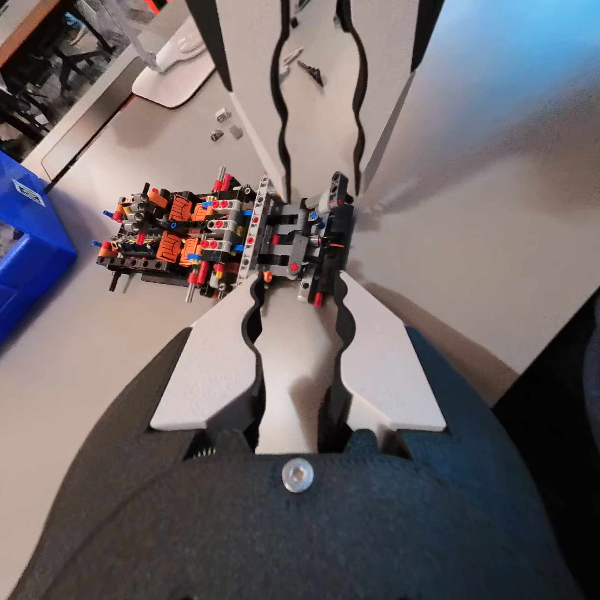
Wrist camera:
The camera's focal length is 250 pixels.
Query: Work out how far the point at 270,432 is from the camera's viewpoint. Tell me briefly.
Result: Close to 16.3 cm.
Query: For the log: distance between the point at 484,151 and the point at 424,105? Tell me briefly.
Result: roughly 6.7 cm
Query: What's the straight distance from the point at 464,127 over to the point at 292,108? Answer in a sentence.
Result: My estimate is 16.3 cm.
Query: Guess how far the point at 292,108 is from the lens. Tell me briefly.
Result: Roughly 25.7 cm.
Query: What is the distance between the camera and the point at 33,92? Tell me briefly.
Result: Maybe 302.6 cm.
